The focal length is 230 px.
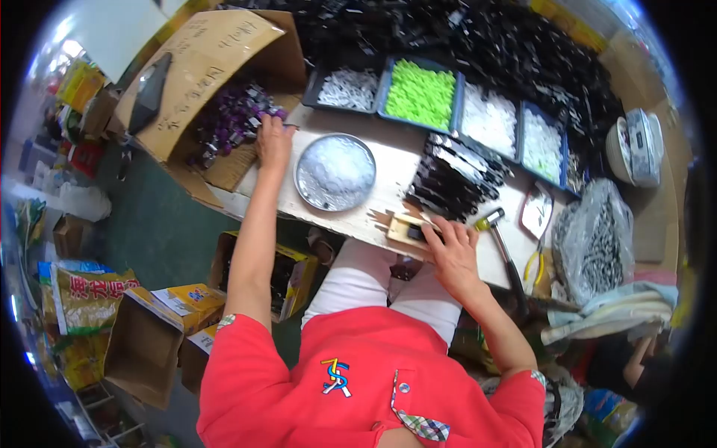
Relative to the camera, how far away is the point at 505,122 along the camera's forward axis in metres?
0.367

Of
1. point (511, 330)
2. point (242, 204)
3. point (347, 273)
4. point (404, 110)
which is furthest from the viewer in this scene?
point (347, 273)

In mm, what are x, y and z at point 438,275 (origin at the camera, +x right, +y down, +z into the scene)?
(131, 89, 320)

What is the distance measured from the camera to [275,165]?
37.7 cm

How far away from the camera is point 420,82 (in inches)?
15.14

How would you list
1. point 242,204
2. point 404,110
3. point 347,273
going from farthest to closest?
point 347,273
point 242,204
point 404,110

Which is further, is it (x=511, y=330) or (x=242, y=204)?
(x=242, y=204)

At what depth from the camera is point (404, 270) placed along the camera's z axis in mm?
607

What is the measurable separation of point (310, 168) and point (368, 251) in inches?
8.28

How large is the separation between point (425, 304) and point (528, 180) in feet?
1.243

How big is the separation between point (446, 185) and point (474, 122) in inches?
6.57

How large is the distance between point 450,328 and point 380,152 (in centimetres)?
43.1

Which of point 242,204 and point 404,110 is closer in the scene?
point 404,110

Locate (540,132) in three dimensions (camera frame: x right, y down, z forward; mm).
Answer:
(418, -186, 354)

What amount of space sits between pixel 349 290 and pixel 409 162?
28.4 cm

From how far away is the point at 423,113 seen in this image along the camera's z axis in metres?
0.379

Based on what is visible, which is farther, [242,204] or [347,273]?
[347,273]

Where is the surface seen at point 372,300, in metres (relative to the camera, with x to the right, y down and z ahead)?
(0.047, 0.180, 0.472)

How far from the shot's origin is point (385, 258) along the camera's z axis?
0.500m

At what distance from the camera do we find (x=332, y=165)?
40.0 cm

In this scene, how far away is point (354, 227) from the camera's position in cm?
39.9

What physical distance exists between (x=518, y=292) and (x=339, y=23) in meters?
0.613

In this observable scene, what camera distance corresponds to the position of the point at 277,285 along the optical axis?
71.2cm
